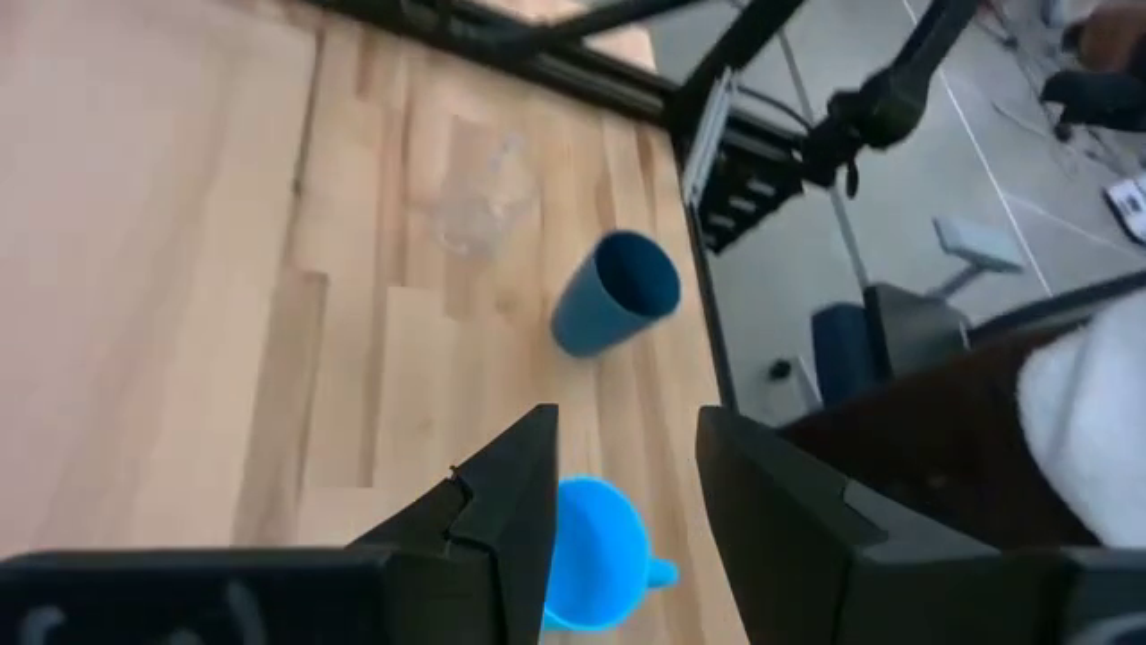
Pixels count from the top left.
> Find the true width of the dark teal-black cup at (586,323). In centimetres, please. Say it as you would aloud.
six centimetres
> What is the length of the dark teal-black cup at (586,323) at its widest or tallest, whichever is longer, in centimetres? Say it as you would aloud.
twelve centimetres
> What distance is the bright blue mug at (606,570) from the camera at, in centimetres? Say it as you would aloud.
thirty-eight centimetres
